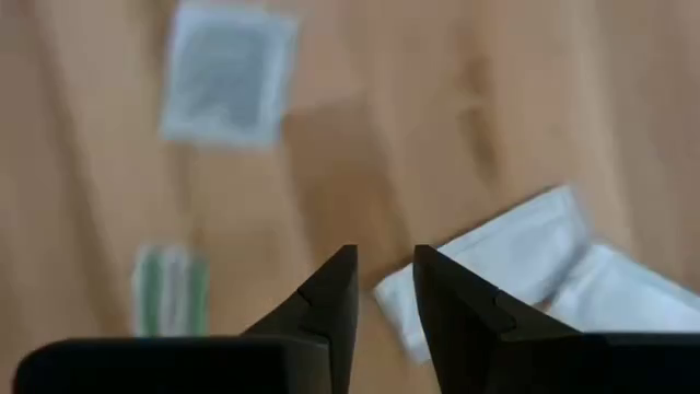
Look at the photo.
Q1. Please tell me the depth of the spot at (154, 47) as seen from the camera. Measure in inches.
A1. approx. 5.8 inches

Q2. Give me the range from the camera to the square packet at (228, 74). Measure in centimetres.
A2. approx. 14.5 centimetres

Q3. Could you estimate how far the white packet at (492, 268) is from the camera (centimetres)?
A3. approx. 14.4 centimetres

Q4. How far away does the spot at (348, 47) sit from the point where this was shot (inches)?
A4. approx. 5.6 inches

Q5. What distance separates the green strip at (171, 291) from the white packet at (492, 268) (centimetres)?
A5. approx. 13.7 centimetres

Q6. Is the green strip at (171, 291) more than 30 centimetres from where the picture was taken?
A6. no

